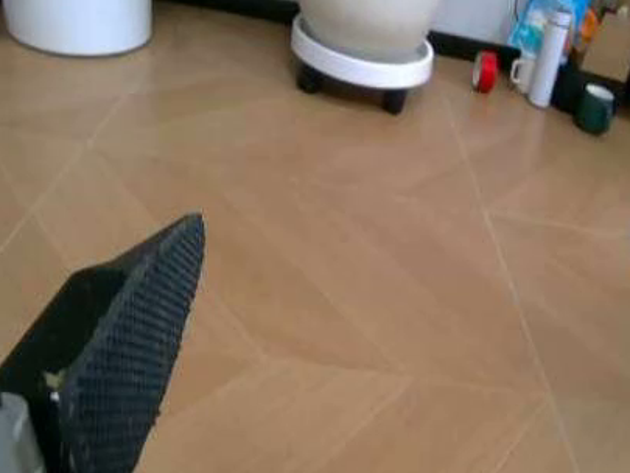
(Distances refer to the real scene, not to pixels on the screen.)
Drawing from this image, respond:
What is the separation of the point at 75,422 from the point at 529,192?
1196mm

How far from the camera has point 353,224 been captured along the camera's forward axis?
951mm

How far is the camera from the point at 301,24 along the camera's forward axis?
1.384 m

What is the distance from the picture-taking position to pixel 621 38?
140.5 centimetres

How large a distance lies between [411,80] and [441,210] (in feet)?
1.254

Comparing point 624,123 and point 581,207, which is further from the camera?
point 624,123

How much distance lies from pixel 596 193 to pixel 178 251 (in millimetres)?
1291

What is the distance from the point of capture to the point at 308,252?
0.874 m

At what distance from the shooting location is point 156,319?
0.096 meters

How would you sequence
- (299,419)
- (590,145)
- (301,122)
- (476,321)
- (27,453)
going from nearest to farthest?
(27,453)
(299,419)
(476,321)
(301,122)
(590,145)

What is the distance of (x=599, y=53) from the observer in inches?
56.37

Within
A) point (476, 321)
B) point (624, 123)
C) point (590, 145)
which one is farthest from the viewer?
point (624, 123)

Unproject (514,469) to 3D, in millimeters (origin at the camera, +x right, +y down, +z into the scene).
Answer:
(253, 222, 618)

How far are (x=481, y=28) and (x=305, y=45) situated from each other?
77.1 cm

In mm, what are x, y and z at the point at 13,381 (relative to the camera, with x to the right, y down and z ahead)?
(-41, 15, 73)

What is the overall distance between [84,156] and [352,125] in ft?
1.955

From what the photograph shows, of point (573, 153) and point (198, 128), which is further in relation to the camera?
point (573, 153)

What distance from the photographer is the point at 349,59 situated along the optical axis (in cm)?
125.0

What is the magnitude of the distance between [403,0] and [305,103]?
0.313 meters

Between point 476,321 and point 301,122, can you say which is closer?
point 476,321

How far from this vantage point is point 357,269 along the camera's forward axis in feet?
2.815

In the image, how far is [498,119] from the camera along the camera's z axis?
1.414 meters

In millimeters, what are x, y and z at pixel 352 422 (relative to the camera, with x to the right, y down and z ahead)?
(49, 178, 643)
